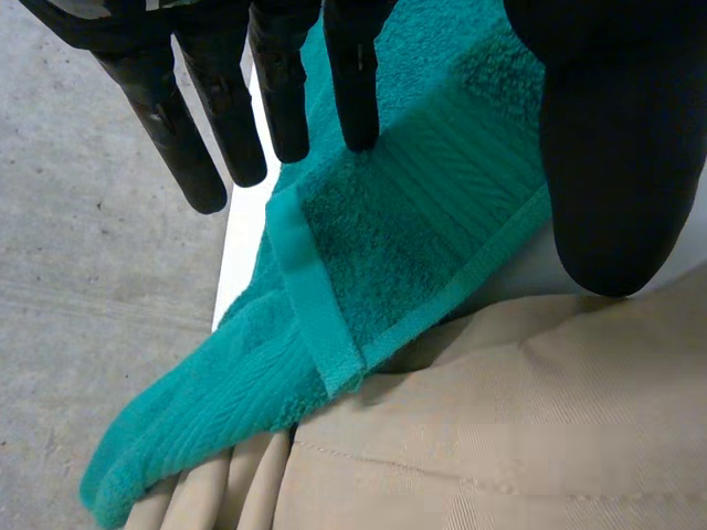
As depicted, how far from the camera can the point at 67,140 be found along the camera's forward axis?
577 mm

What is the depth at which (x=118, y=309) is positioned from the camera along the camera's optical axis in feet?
1.72

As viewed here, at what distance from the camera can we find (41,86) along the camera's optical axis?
23.18 inches

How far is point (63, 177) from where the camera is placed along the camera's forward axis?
1.819ft

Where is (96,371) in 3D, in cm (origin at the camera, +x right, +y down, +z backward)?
(-29.2, 11.6, -48.6)

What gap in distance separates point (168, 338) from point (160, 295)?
5.8 cm

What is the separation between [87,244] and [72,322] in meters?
0.10

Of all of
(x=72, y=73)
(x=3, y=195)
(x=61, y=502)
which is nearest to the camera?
(x=61, y=502)

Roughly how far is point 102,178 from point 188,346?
0.26 metres

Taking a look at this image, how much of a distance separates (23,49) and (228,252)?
0.40 meters

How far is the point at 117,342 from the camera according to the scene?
1.673ft

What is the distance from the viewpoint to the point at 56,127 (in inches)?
22.68

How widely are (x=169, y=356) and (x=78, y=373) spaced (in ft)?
0.32

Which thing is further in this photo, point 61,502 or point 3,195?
point 3,195

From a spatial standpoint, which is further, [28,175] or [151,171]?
[151,171]

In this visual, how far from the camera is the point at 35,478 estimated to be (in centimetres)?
42.3

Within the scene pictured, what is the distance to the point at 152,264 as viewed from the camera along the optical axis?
0.57 meters

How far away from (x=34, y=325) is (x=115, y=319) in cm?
7.9

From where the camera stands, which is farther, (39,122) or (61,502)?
(39,122)

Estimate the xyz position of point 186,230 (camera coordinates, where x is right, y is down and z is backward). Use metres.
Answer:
(-0.239, -0.055, -0.614)

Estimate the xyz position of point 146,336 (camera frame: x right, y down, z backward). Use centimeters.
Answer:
(-25.6, 8.3, -53.0)

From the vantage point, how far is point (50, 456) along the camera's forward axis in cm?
43.5

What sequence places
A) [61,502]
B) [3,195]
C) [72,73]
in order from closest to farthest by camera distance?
1. [61,502]
2. [3,195]
3. [72,73]
